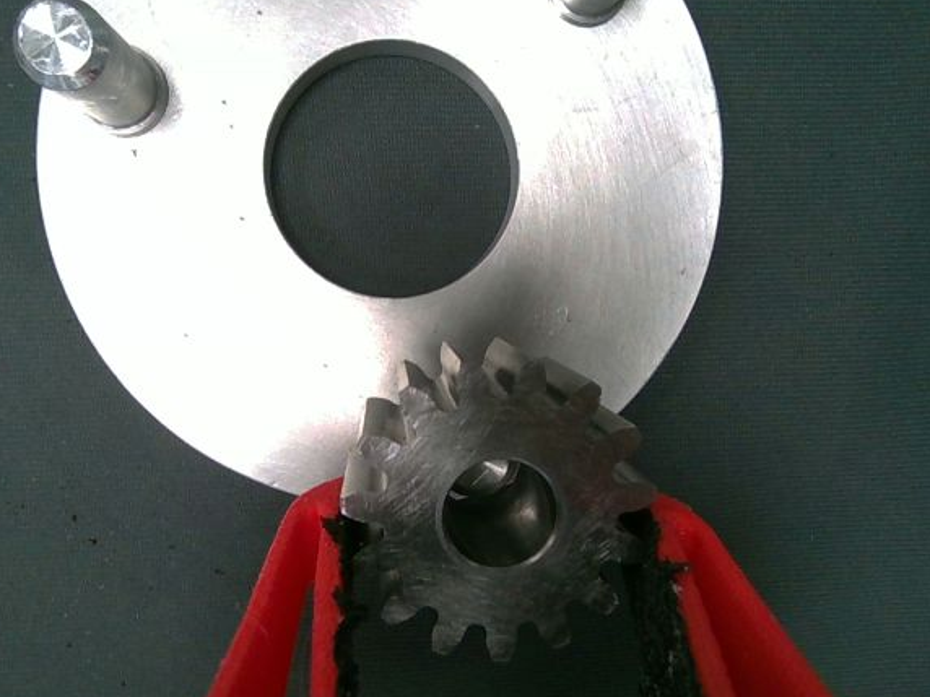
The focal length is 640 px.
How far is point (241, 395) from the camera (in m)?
0.127
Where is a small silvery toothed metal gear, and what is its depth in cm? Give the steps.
Location: (490, 484)
Edges: (446, 652), (540, 360)
Apparent size = √((540 - 446)² + (652 - 360)²) = 307 px
Actual size ≈ 4.1 cm
Depth = focal length · actual size / apparent size = 640 · 4.1 / 307 = 8.5 cm
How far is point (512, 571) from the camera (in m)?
0.082
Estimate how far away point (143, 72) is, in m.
0.110
